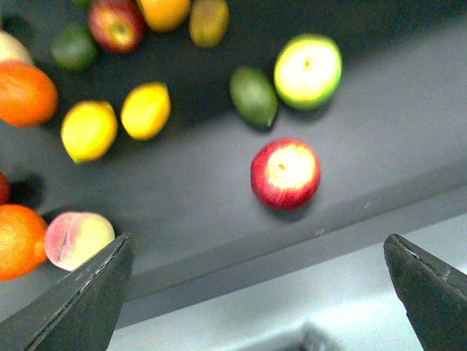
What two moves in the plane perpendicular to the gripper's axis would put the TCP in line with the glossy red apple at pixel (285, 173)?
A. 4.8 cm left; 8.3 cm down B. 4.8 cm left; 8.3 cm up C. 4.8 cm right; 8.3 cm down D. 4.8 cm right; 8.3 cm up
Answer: C.
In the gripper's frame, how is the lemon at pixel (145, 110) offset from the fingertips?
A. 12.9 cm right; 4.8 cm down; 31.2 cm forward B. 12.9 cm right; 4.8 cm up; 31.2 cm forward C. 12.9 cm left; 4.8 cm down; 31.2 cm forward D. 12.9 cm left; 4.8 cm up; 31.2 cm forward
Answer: C.
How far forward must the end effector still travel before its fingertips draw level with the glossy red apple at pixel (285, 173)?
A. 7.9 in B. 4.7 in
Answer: A.
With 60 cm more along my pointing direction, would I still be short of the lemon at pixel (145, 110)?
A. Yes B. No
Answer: B.
